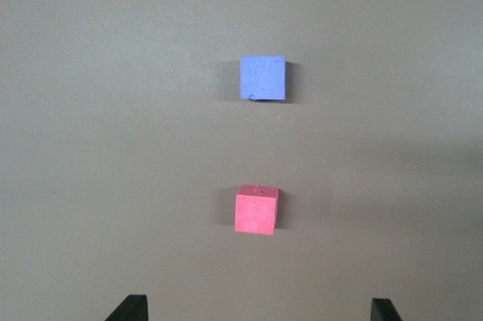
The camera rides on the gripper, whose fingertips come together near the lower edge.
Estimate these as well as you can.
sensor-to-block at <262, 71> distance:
52.4cm
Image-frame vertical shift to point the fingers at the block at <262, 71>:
Up
